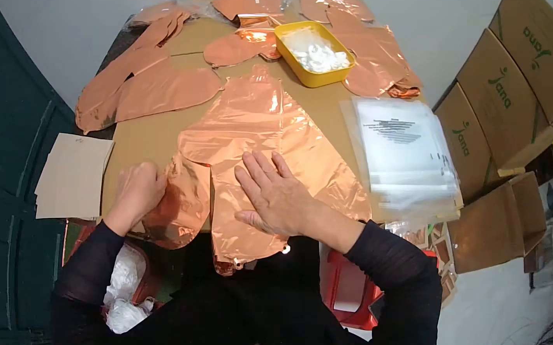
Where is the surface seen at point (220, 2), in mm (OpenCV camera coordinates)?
(-170, -564, 630)

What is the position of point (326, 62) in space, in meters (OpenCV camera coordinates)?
(0.110, -0.229, 0.458)

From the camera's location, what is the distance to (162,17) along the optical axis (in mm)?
586

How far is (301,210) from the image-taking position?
13.46 inches

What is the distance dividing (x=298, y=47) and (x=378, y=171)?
329 millimetres

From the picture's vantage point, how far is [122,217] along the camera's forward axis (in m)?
0.280

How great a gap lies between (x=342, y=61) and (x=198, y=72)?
13.10 inches

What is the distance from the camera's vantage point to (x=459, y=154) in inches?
46.22

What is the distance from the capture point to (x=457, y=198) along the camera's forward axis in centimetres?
41.9

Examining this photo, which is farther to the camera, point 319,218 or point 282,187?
point 282,187

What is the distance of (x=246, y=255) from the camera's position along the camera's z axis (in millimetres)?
356

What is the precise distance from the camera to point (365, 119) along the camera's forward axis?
474mm

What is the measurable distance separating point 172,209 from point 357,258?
0.312 m

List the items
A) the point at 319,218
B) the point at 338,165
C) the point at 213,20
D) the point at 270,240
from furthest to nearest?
the point at 213,20, the point at 338,165, the point at 270,240, the point at 319,218

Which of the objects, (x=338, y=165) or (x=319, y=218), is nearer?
(x=319, y=218)

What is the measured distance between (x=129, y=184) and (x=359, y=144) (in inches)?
16.33

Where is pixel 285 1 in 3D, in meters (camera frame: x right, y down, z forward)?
(0.048, -0.561, 0.641)

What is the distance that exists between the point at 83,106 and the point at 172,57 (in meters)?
0.281

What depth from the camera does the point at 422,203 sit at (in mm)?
409

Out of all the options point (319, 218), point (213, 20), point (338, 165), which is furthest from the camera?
point (213, 20)

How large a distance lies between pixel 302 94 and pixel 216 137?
0.207m

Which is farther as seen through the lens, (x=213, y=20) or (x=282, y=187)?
(x=213, y=20)

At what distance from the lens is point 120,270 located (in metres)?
0.822
